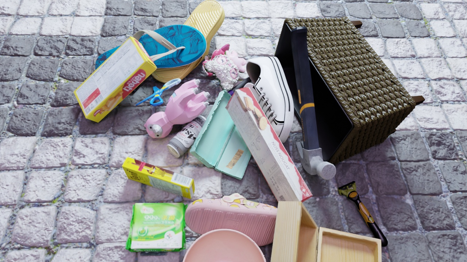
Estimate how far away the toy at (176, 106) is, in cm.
77.8
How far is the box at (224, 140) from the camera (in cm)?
77.8
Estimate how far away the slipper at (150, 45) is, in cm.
83.2
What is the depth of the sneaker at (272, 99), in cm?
80.3
